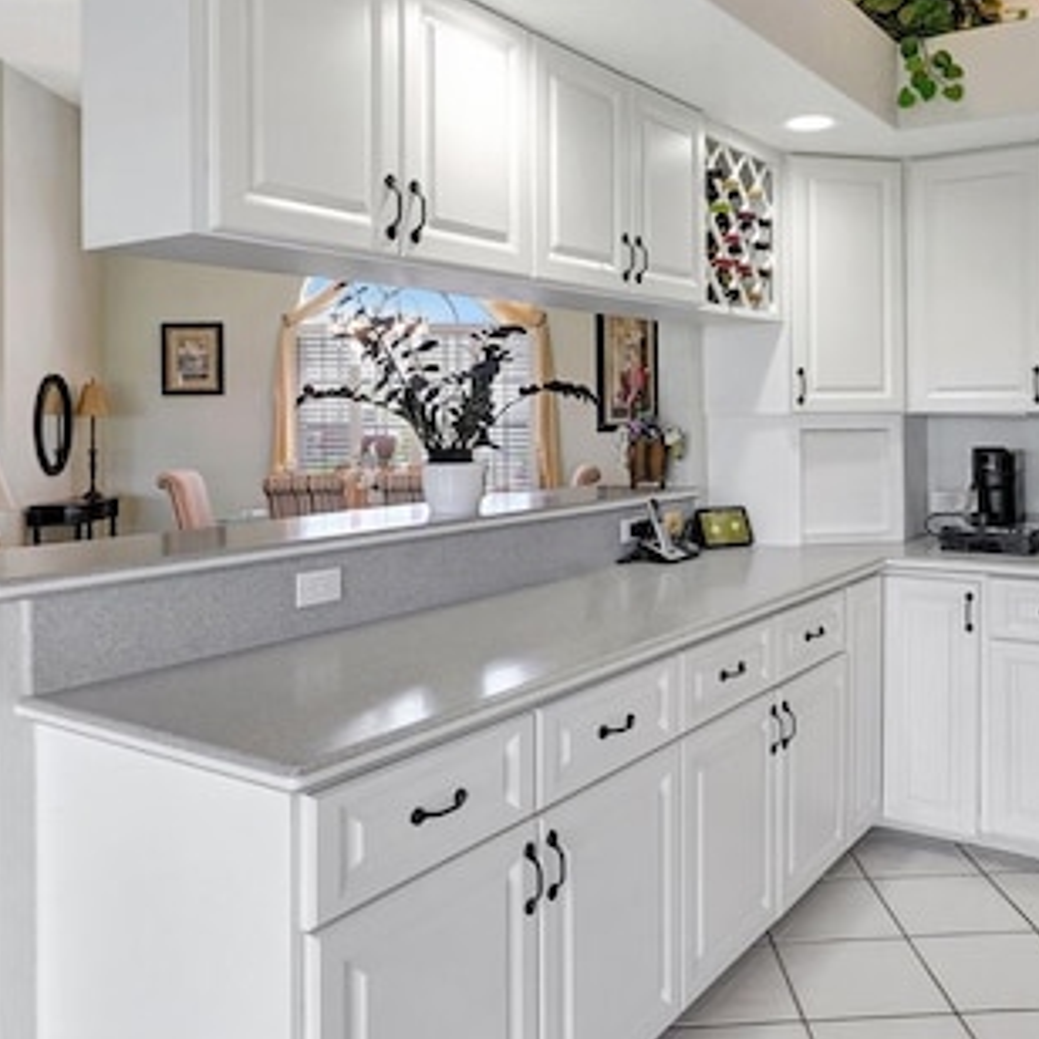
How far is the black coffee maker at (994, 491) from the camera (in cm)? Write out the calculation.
Edge pixels: (997, 445), (997, 527)
Physical size: about 27.9 cm
Apparent size = 527 - 445 = 82 px
Focal length: about 1080 px
Depth = focal length * physical size / apparent size = 1080 * 27.9 / 82 = 367.5 cm
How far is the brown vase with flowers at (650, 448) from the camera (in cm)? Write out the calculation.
Edge pixels: (654, 416), (654, 488)
Physical size: about 25.0 cm
Apparent size = 488 - 416 = 72 px
Depth = focal length * physical size / apparent size = 1080 * 25.0 / 72 = 375.0 cm
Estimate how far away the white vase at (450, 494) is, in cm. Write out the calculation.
Edge pixels: (423, 490), (485, 490)
Physical size: about 16.0 cm
Apparent size = 485 - 423 = 62 px
Depth = focal length * physical size / apparent size = 1080 * 16.0 / 62 = 278.7 cm
